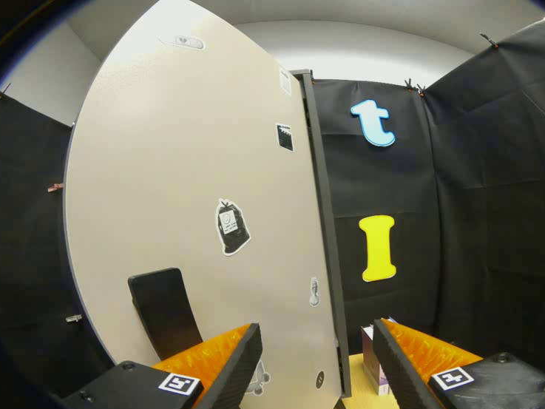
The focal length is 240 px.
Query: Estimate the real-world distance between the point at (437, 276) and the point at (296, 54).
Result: 148.8 centimeters.
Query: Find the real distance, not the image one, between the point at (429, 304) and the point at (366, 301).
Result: 34.7 centimeters.
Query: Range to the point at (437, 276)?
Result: 88.8 centimeters.
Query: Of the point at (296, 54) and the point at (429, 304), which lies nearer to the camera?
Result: The point at (429, 304).
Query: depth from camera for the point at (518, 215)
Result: 50.4 centimeters.
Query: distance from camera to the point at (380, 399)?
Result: 38.9 centimeters.
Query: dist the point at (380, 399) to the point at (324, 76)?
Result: 149.0 centimeters.
